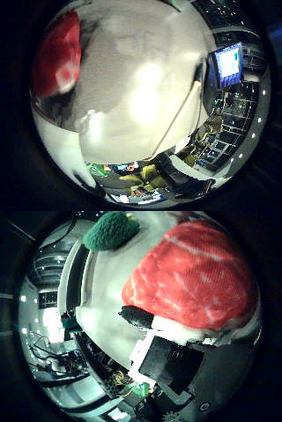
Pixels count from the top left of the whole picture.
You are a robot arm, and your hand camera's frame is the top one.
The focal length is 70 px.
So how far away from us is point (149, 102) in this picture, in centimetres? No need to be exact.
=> 10cm
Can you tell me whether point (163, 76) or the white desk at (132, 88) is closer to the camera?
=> the white desk at (132, 88)
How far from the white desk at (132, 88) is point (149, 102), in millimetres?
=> 34mm
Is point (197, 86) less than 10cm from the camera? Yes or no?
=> no
